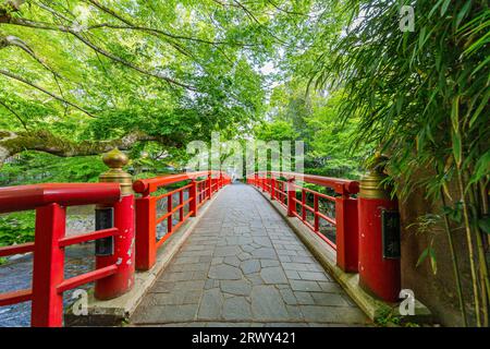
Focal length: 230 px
estimated depth of the red railing post @ <123, 235>:
1.91 m.
d(the red railing post @ <123, 235>, the ornamental brass cap @ <117, 171>):
0.55 m.
depth reading for point <32, 295>:
1.34 m.
measured distance point <378, 227> to point <384, 220>:
0.08 m.
